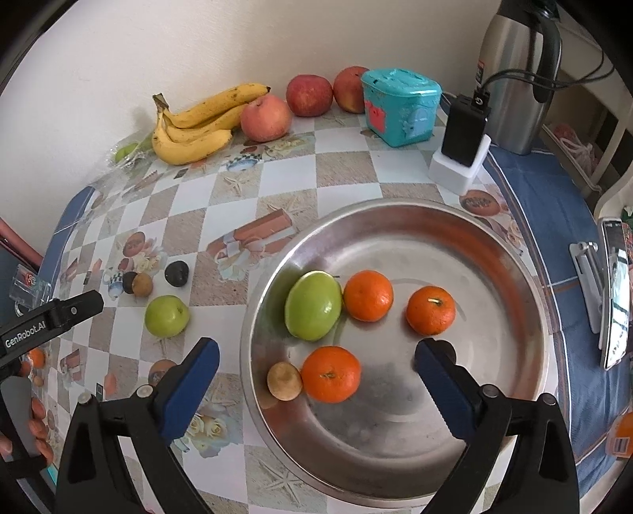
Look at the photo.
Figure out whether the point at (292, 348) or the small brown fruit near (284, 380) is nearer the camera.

the small brown fruit near (284, 380)

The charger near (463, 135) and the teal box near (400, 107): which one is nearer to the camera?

the charger

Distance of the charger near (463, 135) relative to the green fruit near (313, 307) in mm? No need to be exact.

208 mm

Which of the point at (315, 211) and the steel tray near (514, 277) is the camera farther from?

the point at (315, 211)

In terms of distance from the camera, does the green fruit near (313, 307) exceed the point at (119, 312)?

no

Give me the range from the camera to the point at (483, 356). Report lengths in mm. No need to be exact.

152 mm

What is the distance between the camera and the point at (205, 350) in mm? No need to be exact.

95 mm

